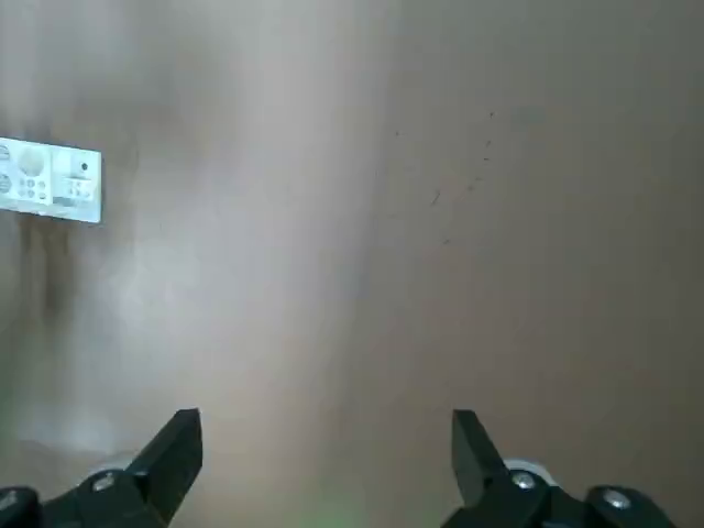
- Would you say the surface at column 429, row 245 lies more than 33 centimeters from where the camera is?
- Yes.
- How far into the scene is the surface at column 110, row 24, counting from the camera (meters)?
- About 0.558 meters.
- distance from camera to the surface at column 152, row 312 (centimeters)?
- About 62.7 centimeters.
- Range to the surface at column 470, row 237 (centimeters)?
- About 57.1 centimeters.
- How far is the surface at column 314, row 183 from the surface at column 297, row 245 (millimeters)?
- About 89 millimeters.
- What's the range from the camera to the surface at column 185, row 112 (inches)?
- About 22.5 inches.
